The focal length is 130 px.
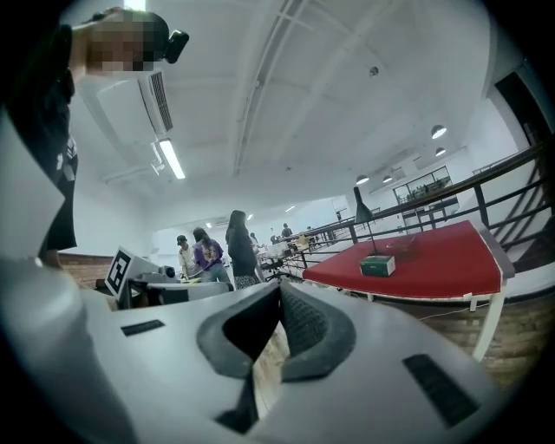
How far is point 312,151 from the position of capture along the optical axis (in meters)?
4.262

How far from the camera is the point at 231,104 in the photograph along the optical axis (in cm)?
189.6

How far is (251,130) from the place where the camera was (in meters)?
2.592

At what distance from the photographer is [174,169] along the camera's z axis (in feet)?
7.133

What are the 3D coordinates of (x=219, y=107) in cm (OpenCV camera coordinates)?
(-110.1, -209.2, 186.8)

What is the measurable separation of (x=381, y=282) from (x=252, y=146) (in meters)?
3.882

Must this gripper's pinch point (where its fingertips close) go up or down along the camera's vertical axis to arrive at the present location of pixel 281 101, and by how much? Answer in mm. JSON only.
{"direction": "up", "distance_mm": 2540}

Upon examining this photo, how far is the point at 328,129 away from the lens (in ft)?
10.904

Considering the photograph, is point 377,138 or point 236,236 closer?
point 236,236

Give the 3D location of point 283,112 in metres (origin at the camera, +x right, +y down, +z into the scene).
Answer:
(0.101, -2.460, 2.514)

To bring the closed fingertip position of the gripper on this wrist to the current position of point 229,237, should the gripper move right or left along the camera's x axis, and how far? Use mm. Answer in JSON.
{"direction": "left", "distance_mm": 633}

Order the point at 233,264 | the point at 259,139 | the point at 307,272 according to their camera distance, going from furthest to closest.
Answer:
the point at 259,139 > the point at 233,264 > the point at 307,272

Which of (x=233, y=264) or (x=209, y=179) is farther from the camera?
(x=209, y=179)

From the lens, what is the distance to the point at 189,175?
3404 millimetres

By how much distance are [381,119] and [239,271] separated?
219.41 inches

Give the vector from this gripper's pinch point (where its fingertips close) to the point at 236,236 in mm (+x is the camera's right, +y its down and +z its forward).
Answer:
(-535, 170, 1503)

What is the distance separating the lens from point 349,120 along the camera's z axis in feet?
9.866

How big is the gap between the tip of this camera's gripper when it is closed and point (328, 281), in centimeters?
88.2

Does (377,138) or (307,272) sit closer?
(307,272)

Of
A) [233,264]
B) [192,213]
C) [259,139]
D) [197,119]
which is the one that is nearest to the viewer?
[233,264]

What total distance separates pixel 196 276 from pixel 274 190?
358.9cm

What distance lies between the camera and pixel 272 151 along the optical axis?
380.0 cm

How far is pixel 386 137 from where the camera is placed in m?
3.759

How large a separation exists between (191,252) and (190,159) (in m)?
2.361

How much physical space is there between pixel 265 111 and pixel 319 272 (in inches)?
125.18

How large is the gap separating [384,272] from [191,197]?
4.743 meters

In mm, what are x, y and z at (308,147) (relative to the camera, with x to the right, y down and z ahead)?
(994, -2397, 4021)
